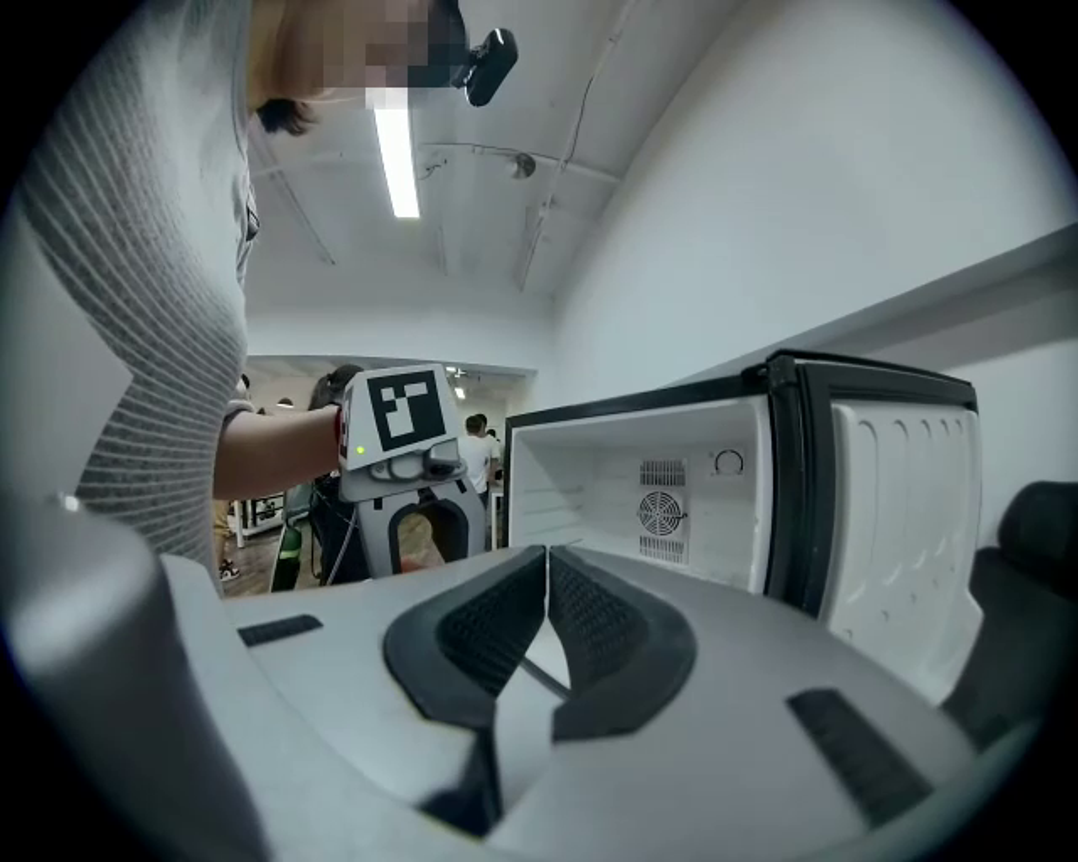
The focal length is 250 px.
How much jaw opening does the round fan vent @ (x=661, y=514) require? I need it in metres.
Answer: 0.08
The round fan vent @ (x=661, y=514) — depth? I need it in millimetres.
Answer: 426
